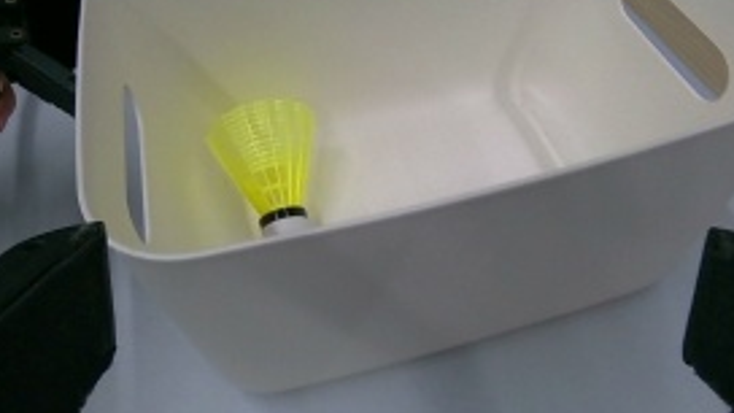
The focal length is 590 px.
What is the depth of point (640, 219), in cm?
21.8
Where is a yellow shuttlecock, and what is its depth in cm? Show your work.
Pixel: (268, 160)
Edge pixels: (222, 167), (311, 167)
Apparent size = 311 − 222 = 89 px
True size ≈ 4.8 cm
Depth = focal length × true size / apparent size = 590 × 4.8 / 89 = 31.8 cm
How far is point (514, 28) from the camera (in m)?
0.364
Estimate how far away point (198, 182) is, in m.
0.321
